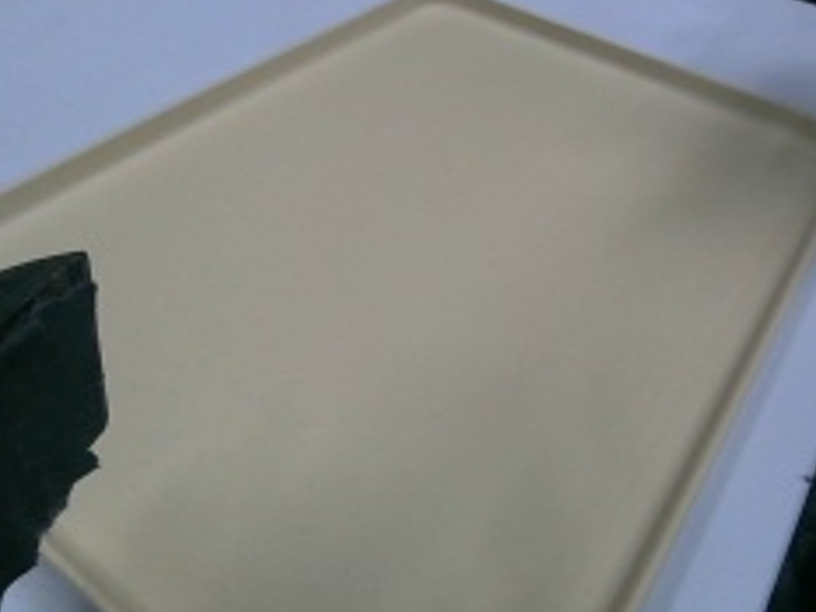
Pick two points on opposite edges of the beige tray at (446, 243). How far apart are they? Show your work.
Actual size ≈ 26.4 cm
Edges: (46, 175), (686, 492)
Size in pixels = sqrt((686 - 46)^2 + (492 - 175)^2) = 714 px
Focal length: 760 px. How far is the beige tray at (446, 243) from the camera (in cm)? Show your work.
Depth = focal length * actual size / size in pixels = 760 * 26.4 / 714 = 28.1 cm
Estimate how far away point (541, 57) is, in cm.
43.6
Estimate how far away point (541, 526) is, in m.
0.220
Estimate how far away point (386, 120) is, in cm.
37.2
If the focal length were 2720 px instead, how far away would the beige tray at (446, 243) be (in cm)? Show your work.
Depth = focal length * actual size / size in pixels = 2720 * 26.4 / 714 = 100.6 cm
